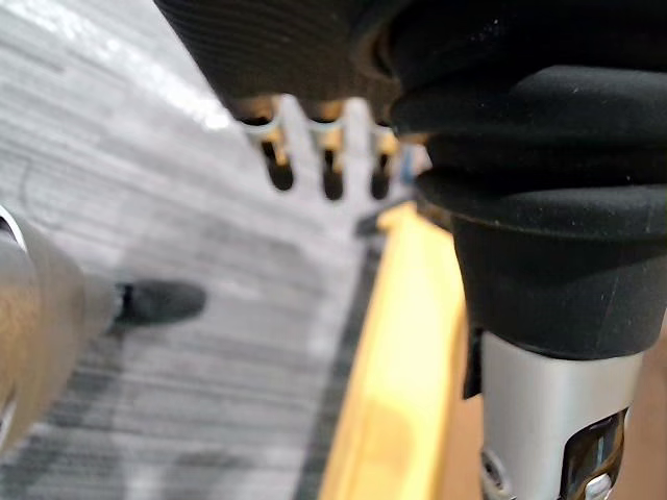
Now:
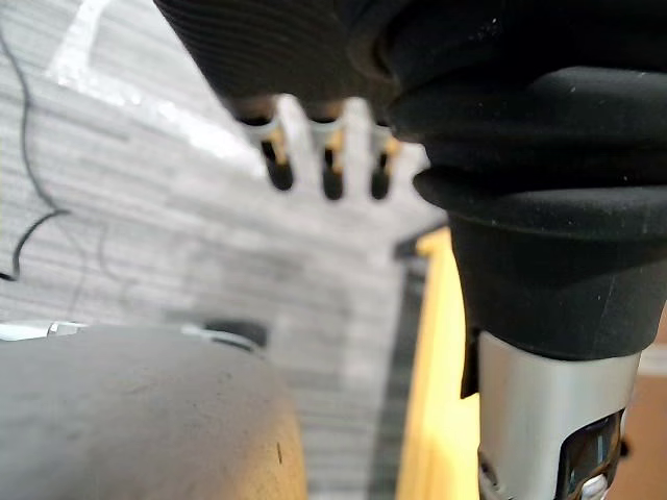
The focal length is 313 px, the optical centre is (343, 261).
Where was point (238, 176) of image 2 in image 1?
[187, 126]
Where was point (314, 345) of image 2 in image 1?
[257, 315]
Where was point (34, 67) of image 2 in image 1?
out of view
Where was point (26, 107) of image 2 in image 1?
out of view
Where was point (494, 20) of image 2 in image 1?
on the gripper
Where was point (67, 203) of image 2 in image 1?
out of view
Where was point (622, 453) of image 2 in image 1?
hidden
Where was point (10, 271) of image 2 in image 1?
out of view
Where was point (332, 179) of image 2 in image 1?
on the gripper
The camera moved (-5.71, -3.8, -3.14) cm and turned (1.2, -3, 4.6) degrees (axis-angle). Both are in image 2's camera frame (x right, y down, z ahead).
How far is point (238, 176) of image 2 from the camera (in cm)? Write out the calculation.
In image 1: (187, 126)
Lens distortion: small
With the camera's turn undone = (187, 126) rotated by (-1.2, 3, -4.6) degrees = (199, 149)
Shift in x = 199 - 238 = -39 px
Pixels from centre = 199 - 343 = -144 px
Depth = (focal length * move right - pixels from centre * move ahead) / shift = (313 * (-5.71) - (-144) * (-3.14)) / (-39) = (-1787.23 - 452.16) / (-39) = -2239.39 / (-39) = 57.4 cm
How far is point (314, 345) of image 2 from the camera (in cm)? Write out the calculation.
In image 1: (257, 315)
Lens distortion: small
With the camera's turn undone = (257, 315) rotated by (-1.2, 3, -4.6) degrees = (279, 327)
Shift in x = 279 - 314 = -35 px
Pixels from centre = 279 - 343 = -64 px
Depth = (focal length * move right - pixels from centre * move ahead) / shift = (313 * (-5.71) - (-64) * (-3.14)) / (-35) = (-1787.23 - 200.96) / (-35) = -1988.19 / (-35) = 56.8 cm
